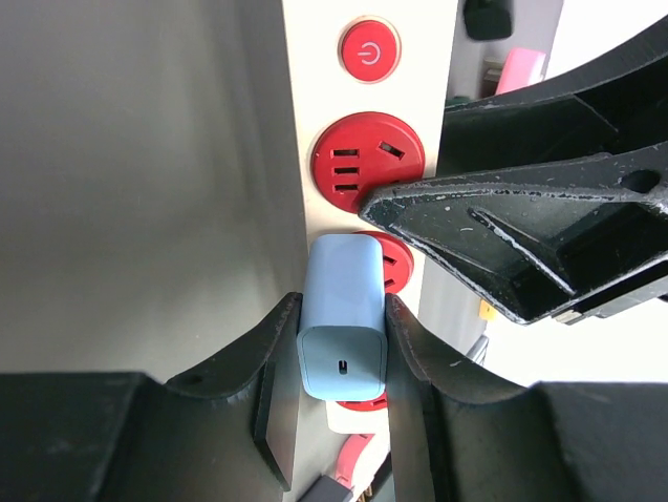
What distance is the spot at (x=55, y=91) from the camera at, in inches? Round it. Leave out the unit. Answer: 4
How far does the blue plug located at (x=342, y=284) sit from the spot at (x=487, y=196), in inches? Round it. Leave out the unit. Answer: 2
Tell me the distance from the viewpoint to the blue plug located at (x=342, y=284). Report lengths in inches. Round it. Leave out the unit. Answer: 5
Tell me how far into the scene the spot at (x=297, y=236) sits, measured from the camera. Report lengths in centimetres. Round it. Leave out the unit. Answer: 20
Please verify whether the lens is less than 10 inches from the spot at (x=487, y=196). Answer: yes
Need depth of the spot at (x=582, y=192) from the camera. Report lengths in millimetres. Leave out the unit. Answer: 114
